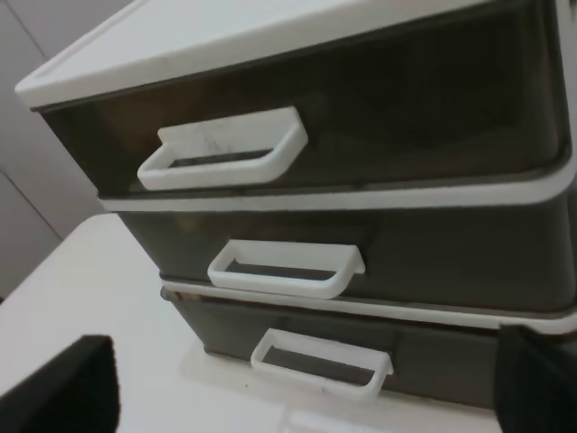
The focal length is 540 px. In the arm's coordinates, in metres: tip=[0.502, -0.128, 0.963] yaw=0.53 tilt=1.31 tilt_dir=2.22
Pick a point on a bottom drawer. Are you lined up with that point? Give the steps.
Bottom drawer: pixel (451, 356)
Going straight down, the gripper lands: below the picture
Error right in the picture ≈ 0.017 m
Error up in the picture ≈ 0.134 m
Picture right, in the arm's axes = (cos(yaw), sin(yaw)) = (cos(0.53), sin(0.53)) = (0.863, 0.506)
Picture up, in the arm's axes = (-sin(yaw), cos(yaw)) = (-0.506, 0.863)
Move = error right × picture right + error up × picture up = 0.017 × (0.863, 0.506) + 0.134 × (-0.506, 0.863) = (-0.053, 0.124) m
Target = tip + move = (0.502, -0.128) + (-0.053, 0.124) = (0.449, -0.004) m
Length of the move = √((-0.053)² + 0.124²) = 0.135 m
Lined up (within 0.02 m)? 0.135 ≥ 0.02, so no
